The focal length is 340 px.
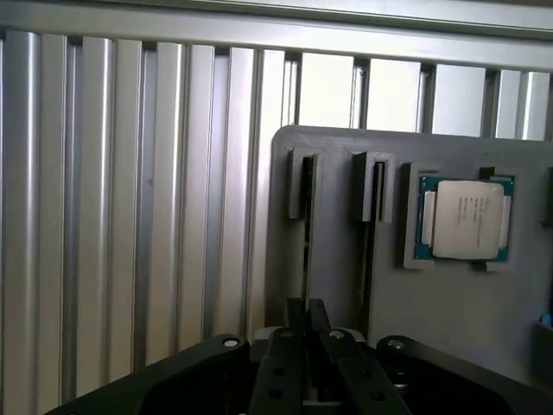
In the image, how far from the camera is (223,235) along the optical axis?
0.641ft

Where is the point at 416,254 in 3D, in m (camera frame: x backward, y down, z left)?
(-0.183, 0.023, -0.076)

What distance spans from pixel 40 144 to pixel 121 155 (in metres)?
0.045

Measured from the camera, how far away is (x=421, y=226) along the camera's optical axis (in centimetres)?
18.1

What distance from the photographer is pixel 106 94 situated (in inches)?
7.33

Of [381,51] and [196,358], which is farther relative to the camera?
[381,51]

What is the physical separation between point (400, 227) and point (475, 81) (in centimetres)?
9.9

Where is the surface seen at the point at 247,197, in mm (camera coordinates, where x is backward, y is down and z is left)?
(-195, -8, 16)

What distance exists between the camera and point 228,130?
0.193 metres

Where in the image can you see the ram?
[307,251]

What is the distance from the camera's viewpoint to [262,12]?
0.192 metres

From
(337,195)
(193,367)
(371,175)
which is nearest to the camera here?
(193,367)

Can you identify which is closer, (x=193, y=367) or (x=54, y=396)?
(x=193, y=367)

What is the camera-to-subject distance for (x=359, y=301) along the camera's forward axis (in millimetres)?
191

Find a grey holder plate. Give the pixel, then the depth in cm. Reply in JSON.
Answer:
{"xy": [337, 286], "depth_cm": 19.1}

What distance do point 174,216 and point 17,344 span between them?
0.375 ft

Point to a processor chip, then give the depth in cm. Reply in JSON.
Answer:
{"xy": [465, 219], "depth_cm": 18.0}

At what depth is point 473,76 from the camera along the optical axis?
0.199 metres

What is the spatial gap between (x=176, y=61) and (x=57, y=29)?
0.214 feet

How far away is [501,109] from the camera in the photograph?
20.1 cm
